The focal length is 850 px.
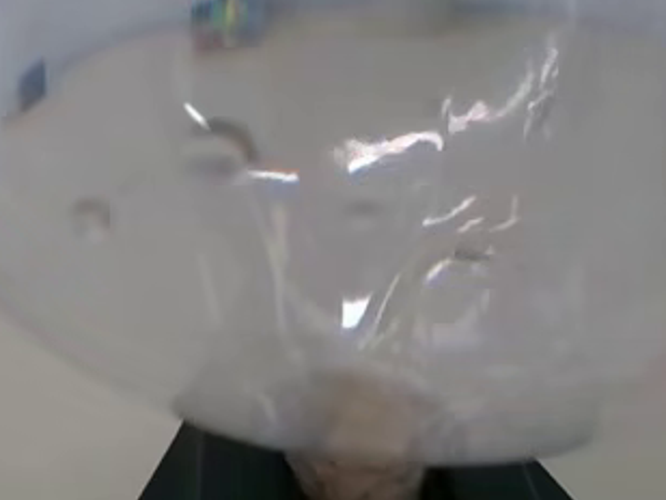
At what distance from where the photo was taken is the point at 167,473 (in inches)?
2.61

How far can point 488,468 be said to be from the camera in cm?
7.0

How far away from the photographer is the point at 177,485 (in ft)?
0.214

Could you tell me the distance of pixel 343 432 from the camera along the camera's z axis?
2.72 inches

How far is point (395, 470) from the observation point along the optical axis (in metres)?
0.069
